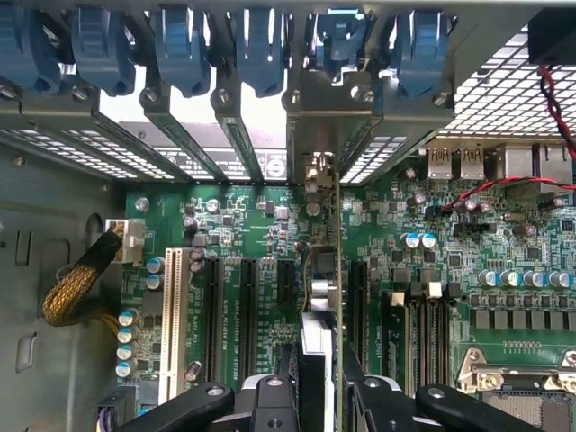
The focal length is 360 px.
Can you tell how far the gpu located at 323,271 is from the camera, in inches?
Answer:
approx. 5.6in
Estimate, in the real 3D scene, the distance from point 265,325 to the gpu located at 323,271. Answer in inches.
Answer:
approx. 3.1in
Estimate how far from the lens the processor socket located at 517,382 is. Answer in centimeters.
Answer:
approx. 19.7cm
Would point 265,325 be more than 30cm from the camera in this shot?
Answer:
no
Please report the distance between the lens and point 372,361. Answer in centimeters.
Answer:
approx. 20.1cm
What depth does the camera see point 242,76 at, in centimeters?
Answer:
approx. 9.0cm
